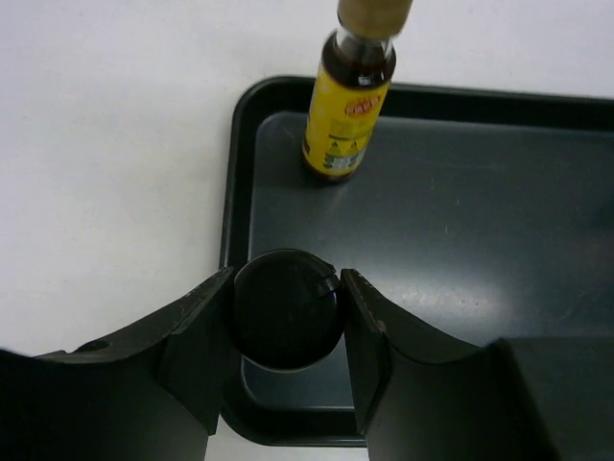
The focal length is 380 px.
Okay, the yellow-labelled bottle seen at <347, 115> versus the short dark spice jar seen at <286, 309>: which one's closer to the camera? short dark spice jar
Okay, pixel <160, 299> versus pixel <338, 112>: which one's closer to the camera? pixel <338, 112>
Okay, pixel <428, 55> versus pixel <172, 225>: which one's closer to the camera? pixel <172, 225>
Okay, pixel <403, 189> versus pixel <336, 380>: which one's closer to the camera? pixel <336, 380>
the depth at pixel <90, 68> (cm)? 28.8
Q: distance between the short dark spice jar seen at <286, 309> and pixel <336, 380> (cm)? 13.3
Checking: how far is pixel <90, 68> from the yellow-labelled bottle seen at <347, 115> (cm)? 22.0
